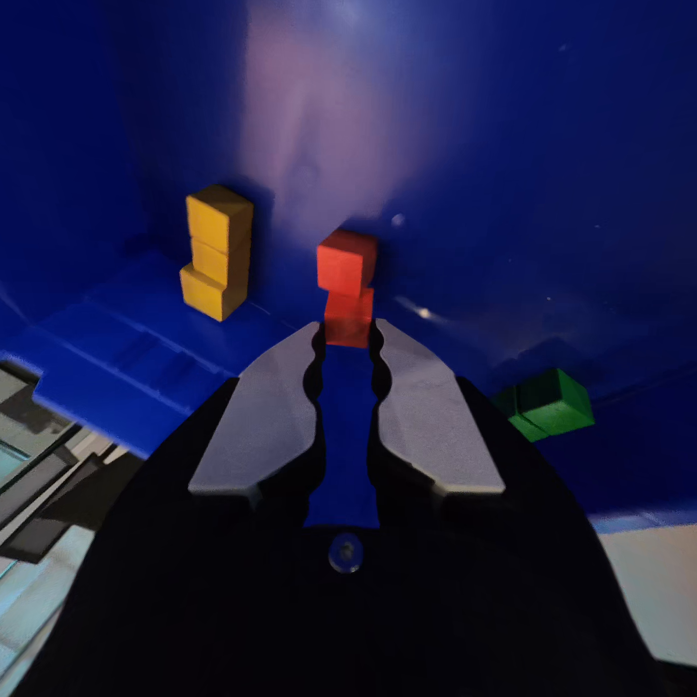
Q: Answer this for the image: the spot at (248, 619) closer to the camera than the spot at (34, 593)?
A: Yes.
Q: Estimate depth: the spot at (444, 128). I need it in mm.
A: 96 millimeters.
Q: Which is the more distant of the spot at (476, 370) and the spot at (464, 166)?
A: The spot at (476, 370).
